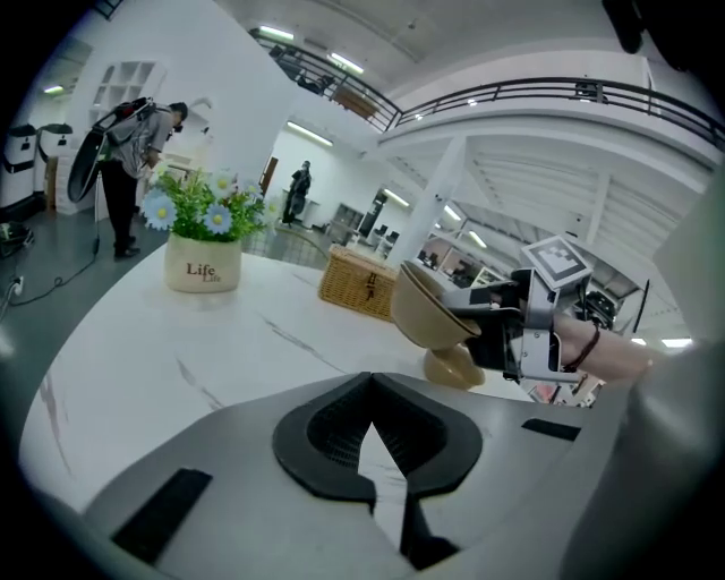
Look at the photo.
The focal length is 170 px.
In this picture, how far from the camera is the held bowl seen at (428, 310), in centimeters? Format: JSON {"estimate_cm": 14}
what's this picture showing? A wide-angle gripper view of a white table with a potted flower plant, a woven basket and a tan bowl held by a second gripper, in a large white workspace.
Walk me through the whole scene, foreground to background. Up front, the camera's own dark gripper jaws sit over a white marble-look table holding a potted plant with pale blue flowers, a woven basket and tan dishware, with another gripper holding a tan bowl at the right. Behind it is a bright white indoor space with an upper level behind black railings. A person wearing a backpack stands at the left, and a dark figure stands farther back.
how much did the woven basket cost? Can't tell its price from a photo.
Which of the two, the surface at (246, 167) or the surface at (391, 231), is further from the camera? Format: JSON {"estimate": "surface at (391, 231)"}
